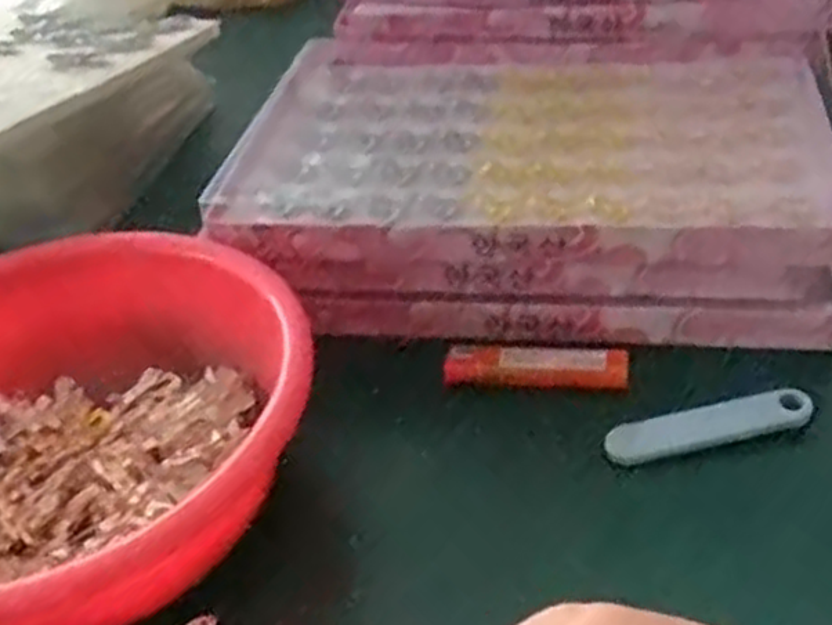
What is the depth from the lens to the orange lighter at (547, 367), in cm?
43.3
